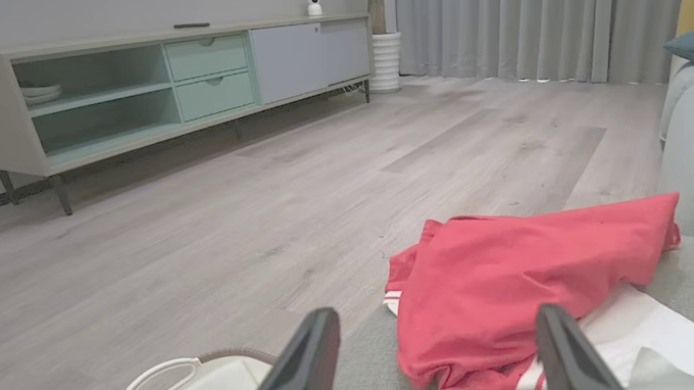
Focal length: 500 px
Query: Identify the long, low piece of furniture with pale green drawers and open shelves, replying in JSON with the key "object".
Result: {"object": "TV cabinet"}
Query: How far does point (543, 94) lie from the point of view of this shot? Measure in m.
Result: 3.16 m
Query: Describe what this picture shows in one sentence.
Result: A living room with a pale wood floor has a low cabinet along the left wall, grey curtains at the back, and a crumpled red and white garment in front of the gripper.
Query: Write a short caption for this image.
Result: A rumpled red garment lies in a tidy, light-toned living room.
